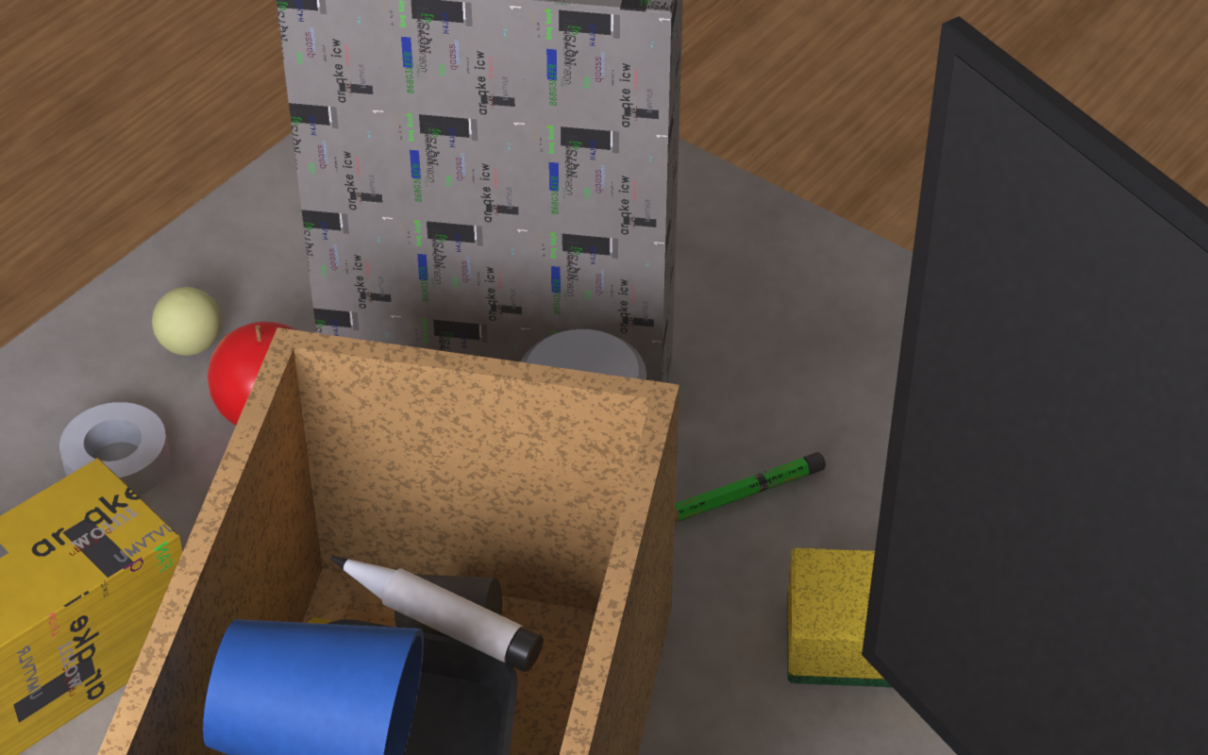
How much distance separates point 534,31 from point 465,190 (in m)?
0.113

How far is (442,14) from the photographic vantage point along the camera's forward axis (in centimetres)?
115.6

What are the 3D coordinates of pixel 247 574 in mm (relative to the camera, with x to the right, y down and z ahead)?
(-170, 94, 1129)

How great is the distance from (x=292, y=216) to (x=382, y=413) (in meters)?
0.333

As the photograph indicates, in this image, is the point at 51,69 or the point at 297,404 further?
the point at 51,69

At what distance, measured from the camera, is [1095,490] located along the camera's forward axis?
88.7 cm

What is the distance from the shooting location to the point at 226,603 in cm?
110.0

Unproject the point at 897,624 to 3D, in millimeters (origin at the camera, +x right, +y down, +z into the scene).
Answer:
(132, 111, 1065)

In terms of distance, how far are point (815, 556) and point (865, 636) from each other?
13.6 centimetres

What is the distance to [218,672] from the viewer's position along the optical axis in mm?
995

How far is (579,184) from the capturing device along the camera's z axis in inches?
48.12

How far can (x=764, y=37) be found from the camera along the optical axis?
9.936ft

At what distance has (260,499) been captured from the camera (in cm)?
113.4

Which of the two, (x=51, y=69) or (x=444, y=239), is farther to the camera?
(x=51, y=69)

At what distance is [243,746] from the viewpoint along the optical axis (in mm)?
999

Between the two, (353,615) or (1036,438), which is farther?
(353,615)

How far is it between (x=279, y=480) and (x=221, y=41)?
1946mm
